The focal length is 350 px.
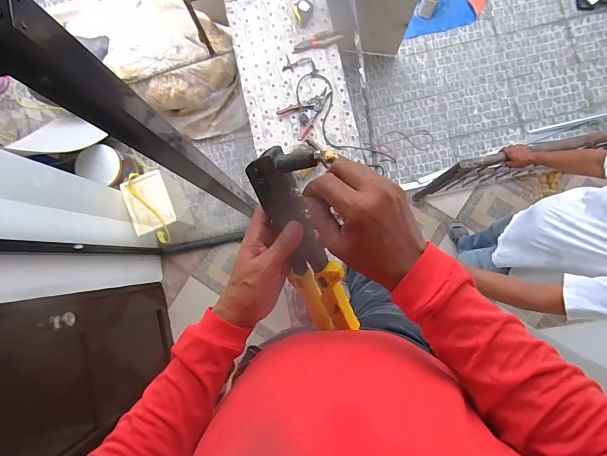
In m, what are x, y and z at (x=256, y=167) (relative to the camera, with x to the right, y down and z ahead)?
(-0.047, -0.061, 0.351)

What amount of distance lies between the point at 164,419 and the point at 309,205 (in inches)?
9.57

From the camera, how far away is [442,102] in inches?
94.29

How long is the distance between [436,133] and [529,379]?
7.726 ft

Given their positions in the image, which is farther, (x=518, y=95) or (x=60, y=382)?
(x=518, y=95)

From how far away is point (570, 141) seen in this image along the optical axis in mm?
1520

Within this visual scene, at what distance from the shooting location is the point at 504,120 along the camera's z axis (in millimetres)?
2379

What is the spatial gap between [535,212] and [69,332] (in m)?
1.85

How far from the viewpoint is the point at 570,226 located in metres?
1.02

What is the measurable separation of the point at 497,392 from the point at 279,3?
1.66 metres

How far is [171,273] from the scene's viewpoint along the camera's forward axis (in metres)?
2.44

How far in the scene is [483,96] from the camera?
2.37 metres

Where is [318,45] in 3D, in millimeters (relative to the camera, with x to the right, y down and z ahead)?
(60, -755, 1455)

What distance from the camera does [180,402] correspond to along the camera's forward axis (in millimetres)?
335

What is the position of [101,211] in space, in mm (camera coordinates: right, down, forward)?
(-1107, -92, 1926)

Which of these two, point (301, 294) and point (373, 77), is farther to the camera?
point (373, 77)

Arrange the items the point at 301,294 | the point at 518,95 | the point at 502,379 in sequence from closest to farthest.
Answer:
the point at 502,379 < the point at 301,294 < the point at 518,95

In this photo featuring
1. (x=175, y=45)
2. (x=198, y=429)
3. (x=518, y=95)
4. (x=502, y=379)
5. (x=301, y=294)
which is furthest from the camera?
(x=518, y=95)

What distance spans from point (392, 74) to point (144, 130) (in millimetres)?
2249

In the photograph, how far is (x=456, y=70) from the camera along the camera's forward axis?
2376 millimetres

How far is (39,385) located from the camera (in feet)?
4.68

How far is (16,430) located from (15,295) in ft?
1.86

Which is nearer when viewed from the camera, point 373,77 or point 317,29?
point 317,29
